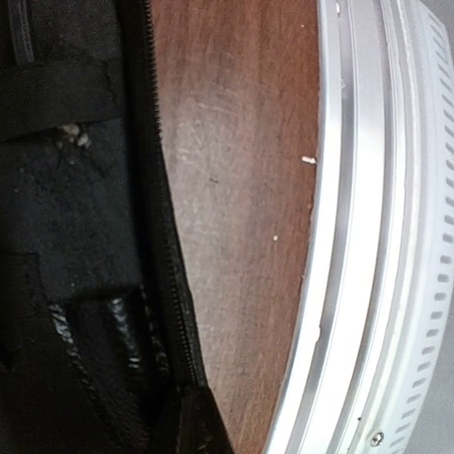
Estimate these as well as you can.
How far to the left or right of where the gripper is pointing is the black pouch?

Left: 0.042 m.

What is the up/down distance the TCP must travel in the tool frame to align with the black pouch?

Up: 0.032 m.

